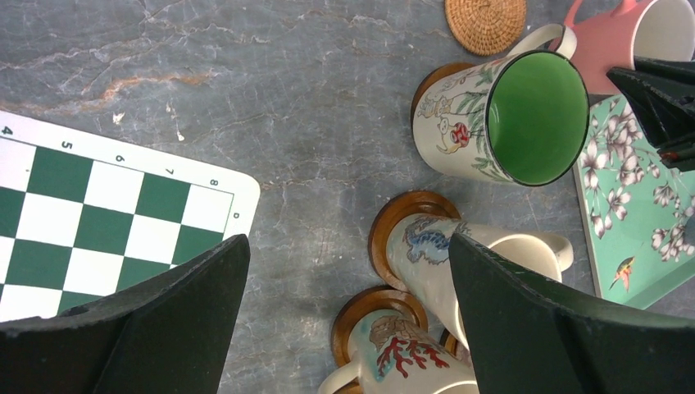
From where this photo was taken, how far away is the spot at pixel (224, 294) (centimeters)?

About 11.9 cm

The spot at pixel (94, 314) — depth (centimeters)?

About 6.9 cm

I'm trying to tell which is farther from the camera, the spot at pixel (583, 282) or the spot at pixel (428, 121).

The spot at pixel (583, 282)

